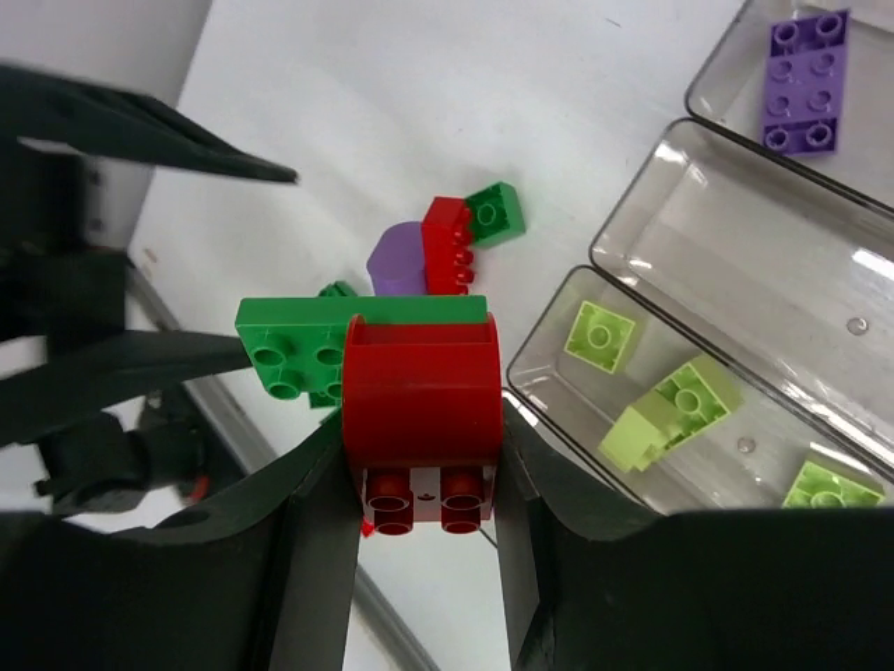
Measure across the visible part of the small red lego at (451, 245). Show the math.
Physical size ≈ 2.9 cm
Endpoints: (424, 247), (469, 245)
Size in the image = √((469 - 424)² + (247 - 245)²) = 45 px
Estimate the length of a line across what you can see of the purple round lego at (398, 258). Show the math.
Physical size ≈ 3.6 cm
Endpoints: (367, 261), (423, 257)
Size in the image = √((423 - 367)² + (261 - 257)²) = 56 px
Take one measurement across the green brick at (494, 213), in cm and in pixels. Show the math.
Physical size ≈ 3.5 cm
Endpoints: (488, 188), (501, 242)
Size in the image = √((501 - 488)² + (242 - 188)²) = 56 px
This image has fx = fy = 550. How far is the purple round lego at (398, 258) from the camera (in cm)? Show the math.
Depth = focal length × physical size / size in the image = 550 × 3.6 / 56 = 35.4 cm
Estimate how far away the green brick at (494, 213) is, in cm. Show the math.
Depth = focal length × physical size / size in the image = 550 × 3.5 / 56 = 34.4 cm
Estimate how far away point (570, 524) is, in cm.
6.6
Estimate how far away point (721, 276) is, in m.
0.292
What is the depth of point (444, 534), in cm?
40.3
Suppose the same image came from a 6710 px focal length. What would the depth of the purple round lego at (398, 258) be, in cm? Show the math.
Depth = focal length × physical size / size in the image = 6710 × 3.6 / 56 = 431.4 cm
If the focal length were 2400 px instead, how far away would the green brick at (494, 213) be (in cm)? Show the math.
Depth = focal length × physical size / size in the image = 2400 × 3.5 / 56 = 150.0 cm
